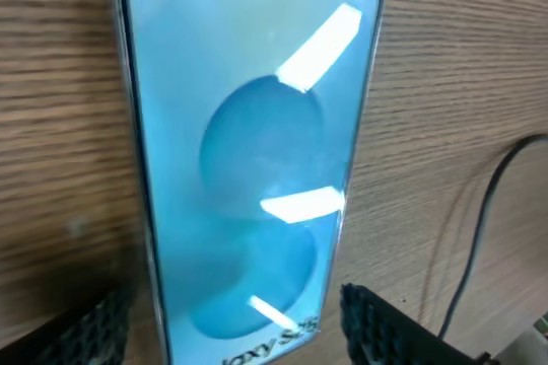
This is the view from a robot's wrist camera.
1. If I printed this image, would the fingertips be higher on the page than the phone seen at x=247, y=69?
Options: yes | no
no
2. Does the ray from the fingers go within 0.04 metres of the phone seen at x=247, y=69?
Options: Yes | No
No
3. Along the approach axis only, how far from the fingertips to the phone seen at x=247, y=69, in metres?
0.012 metres
